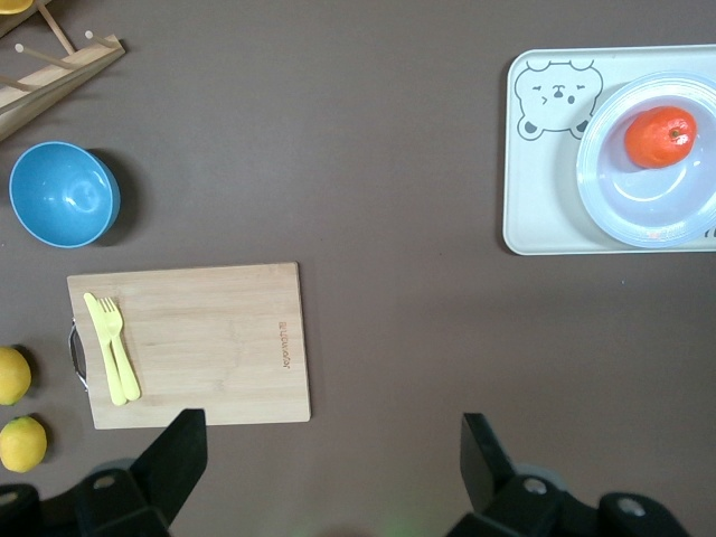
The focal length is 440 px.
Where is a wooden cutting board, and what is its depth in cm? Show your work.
Pixel: (213, 336)
Endpoints: (83, 354), (304, 341)
Size in the image = √((304 − 83)² + (354 − 341)²) = 221 px
True size ≈ 32.6 cm
Depth = focal length × true size / size in the image = 440 × 32.6 / 221 = 64.9 cm
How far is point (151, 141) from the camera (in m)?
0.59
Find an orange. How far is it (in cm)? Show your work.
Pixel: (660, 139)
Endpoints: (660, 106), (660, 167)
Size in the image = 167 − 106 = 61 px
True size ≈ 7.3 cm
Depth = focal length × true size / size in the image = 440 × 7.3 / 61 = 52.7 cm
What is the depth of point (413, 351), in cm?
63.6
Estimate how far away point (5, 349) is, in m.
0.62
